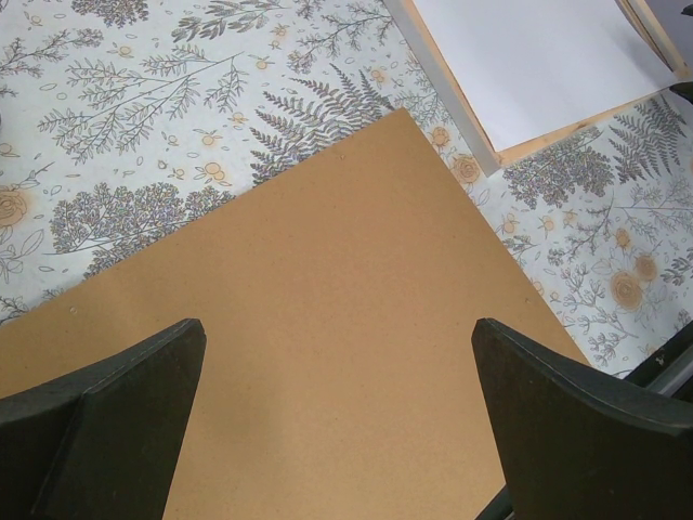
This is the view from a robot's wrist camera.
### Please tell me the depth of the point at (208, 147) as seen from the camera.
366 millimeters or so.

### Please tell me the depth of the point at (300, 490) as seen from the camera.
318 millimeters or so.

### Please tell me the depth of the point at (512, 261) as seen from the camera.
422 millimeters or so.

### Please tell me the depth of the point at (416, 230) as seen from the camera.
400 millimeters or so.

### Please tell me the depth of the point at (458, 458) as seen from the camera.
359 millimeters or so.

